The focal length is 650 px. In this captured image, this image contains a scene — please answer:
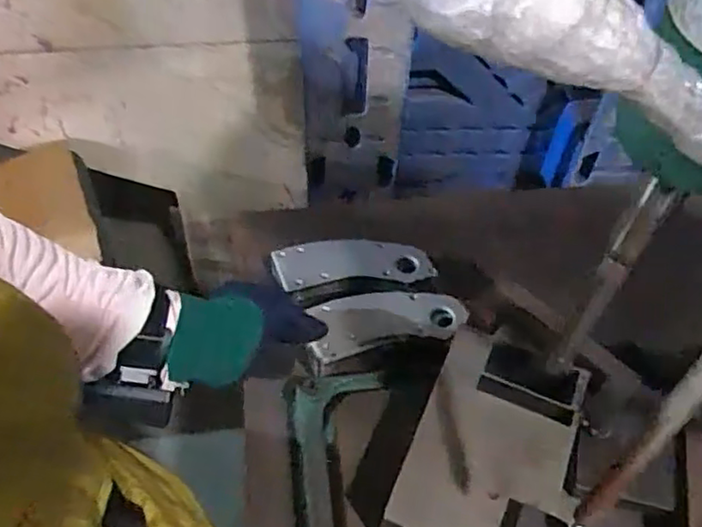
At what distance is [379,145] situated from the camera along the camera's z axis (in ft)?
3.079

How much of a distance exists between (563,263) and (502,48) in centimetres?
69.7

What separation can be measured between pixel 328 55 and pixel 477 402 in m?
0.515

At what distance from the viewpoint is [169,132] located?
1.131m

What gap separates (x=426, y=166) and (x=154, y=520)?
0.894m

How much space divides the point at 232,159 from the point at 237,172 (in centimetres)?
2.4

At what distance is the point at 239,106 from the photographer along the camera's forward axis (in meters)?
1.107

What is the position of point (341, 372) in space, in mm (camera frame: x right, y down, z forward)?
(-9, 110, 653)

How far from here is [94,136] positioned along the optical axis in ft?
3.659

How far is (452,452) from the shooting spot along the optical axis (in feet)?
1.661

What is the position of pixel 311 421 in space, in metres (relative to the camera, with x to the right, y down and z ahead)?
(-0.038, 0.152, 0.624)

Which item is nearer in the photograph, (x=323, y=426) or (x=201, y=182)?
(x=323, y=426)

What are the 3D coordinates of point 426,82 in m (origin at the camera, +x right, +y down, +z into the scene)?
(0.120, -0.285, 1.026)

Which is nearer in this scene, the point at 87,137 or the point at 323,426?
the point at 323,426

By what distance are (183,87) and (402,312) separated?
1.988 ft

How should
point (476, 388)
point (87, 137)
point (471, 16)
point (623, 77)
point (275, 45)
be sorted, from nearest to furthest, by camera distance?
1. point (471, 16)
2. point (623, 77)
3. point (476, 388)
4. point (275, 45)
5. point (87, 137)

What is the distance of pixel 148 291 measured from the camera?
476 millimetres

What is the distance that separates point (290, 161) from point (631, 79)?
1045 mm

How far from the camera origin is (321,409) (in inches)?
24.61

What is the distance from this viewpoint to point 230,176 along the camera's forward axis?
1.196 meters

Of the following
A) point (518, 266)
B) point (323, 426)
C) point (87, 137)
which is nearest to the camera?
point (323, 426)

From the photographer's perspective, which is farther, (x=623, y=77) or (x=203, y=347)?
(x=203, y=347)

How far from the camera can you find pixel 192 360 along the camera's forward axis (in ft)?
1.704
